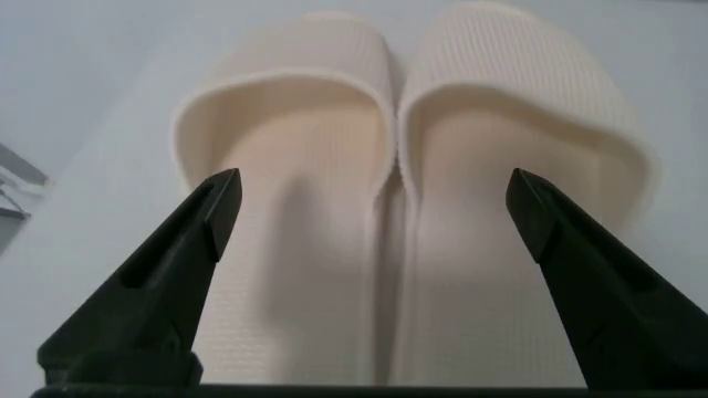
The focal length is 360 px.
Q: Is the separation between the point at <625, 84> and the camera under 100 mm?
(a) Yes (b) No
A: (b) No
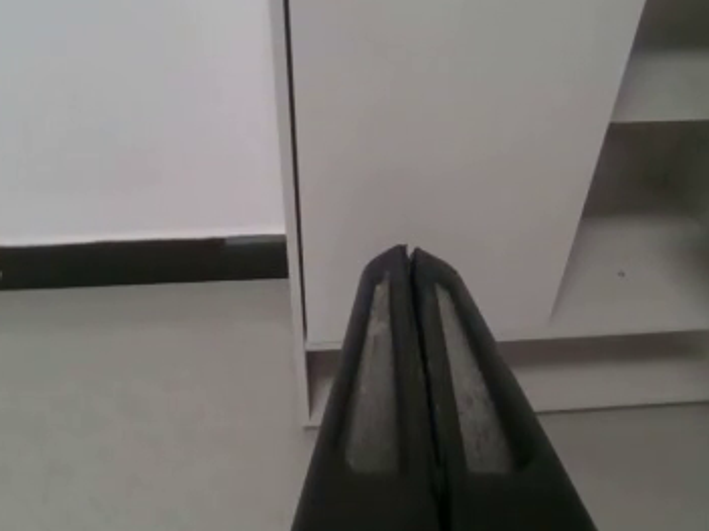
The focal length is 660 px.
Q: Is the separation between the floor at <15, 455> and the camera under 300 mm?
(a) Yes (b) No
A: (b) No
